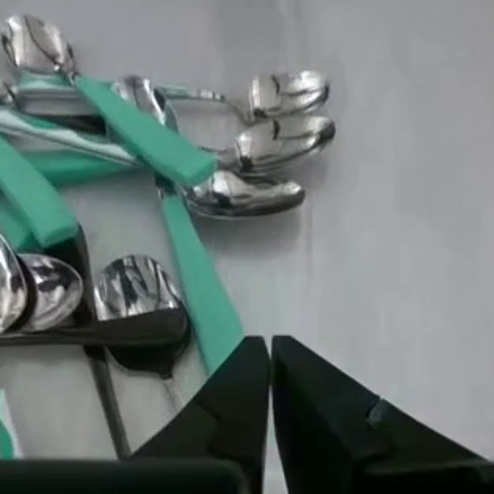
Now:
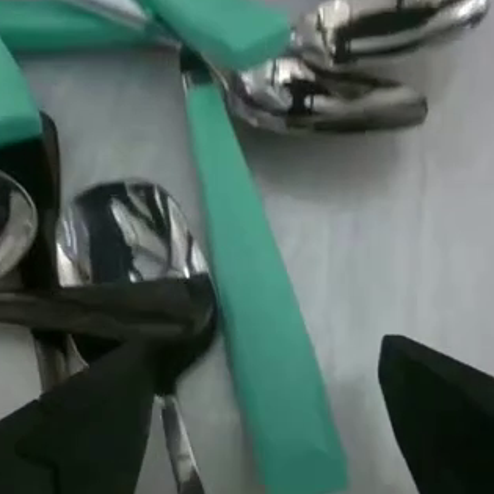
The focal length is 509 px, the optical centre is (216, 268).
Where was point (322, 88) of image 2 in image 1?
[240, 189]
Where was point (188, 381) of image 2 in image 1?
[179, 370]
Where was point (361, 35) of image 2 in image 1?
[260, 154]
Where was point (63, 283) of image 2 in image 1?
[100, 318]
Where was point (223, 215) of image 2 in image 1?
[189, 271]
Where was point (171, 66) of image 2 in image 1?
[151, 185]
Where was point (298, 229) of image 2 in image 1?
[236, 275]
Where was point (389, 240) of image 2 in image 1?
[291, 276]
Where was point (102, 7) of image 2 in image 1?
[104, 154]
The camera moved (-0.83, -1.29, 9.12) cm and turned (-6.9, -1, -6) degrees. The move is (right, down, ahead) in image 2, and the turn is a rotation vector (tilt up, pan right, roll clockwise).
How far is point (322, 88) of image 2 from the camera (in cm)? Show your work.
Match in image 1: (240, 189)
Lens distortion: small
Corrected for the turn = (240, 189) rotated by (6.9, 1, 6) degrees = (261, 128)
Parallax in x = 261 - 322 = -61 px
Pixels from centre = 261 - 216 = 45 px
Depth = (focal length * move right - pixels from centre * move ahead) / parallax = (509 * (-0.83) - 45 * 9.12) / (-61) = (-422.47 - 410.4) / (-61) = -832.87 / (-61) = 13.7 cm
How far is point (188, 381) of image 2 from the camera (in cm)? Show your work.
Match in image 1: (179, 370)
Lens distortion: small
Corrected for the turn = (179, 370) rotated by (6.9, 1, 6) degrees = (181, 304)
Parallax in y = 304 - 381 = -77 px
Pixels from centre = 304 - 268 = 36 px
Depth = (focal length * move down - pixels from centre * move ahead) / parallax = (509 * (-1.29) - 36 * 9.12) / (-77) = (-656.61 - 328.32) / (-77) = -984.93 / (-77) = 12.8 cm
